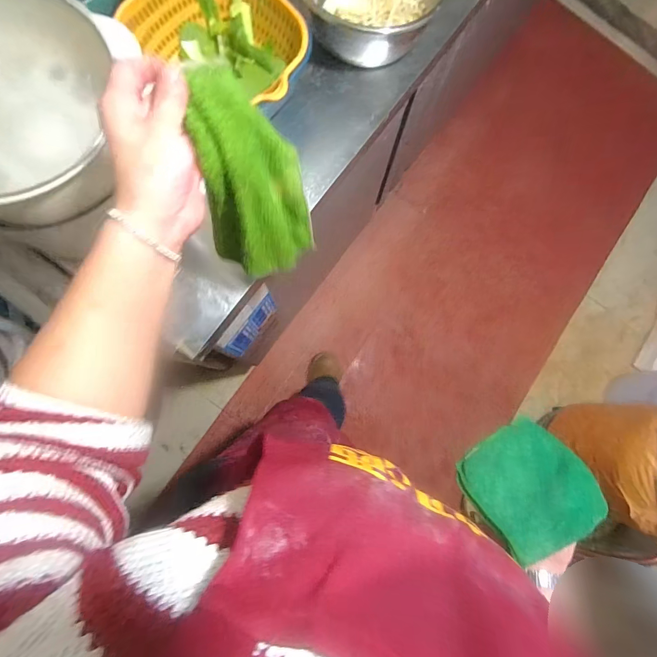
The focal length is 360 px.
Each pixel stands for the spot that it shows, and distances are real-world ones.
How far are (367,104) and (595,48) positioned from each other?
160.0 cm

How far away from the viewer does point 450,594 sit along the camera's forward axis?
0.626 feet

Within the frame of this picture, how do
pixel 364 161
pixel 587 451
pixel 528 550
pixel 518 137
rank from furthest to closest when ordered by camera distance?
pixel 518 137 > pixel 587 451 > pixel 364 161 > pixel 528 550

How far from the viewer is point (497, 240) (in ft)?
4.825

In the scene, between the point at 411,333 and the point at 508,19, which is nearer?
the point at 411,333

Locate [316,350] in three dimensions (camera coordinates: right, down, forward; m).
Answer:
(-0.035, 0.083, 1.301)

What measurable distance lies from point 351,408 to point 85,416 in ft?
3.627

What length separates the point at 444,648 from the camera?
0.166 meters

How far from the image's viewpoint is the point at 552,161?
1609mm

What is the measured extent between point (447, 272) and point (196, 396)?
106.0 centimetres

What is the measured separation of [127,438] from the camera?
0.980ft

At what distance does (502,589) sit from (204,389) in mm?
1243

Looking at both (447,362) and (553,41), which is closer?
(447,362)

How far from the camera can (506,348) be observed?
1372 mm

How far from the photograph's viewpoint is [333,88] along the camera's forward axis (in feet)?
2.130

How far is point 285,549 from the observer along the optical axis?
18.4 centimetres

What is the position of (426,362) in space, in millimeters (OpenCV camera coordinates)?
(383, 133, 1371)

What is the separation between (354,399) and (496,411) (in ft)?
1.763

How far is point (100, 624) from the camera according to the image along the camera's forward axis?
5.72 inches

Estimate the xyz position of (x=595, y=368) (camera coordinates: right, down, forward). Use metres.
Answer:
(1.092, 0.165, 1.393)

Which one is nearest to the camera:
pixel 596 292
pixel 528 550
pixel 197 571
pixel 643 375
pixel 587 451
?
pixel 197 571

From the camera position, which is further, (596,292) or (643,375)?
(596,292)

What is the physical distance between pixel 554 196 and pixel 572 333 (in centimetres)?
59.1
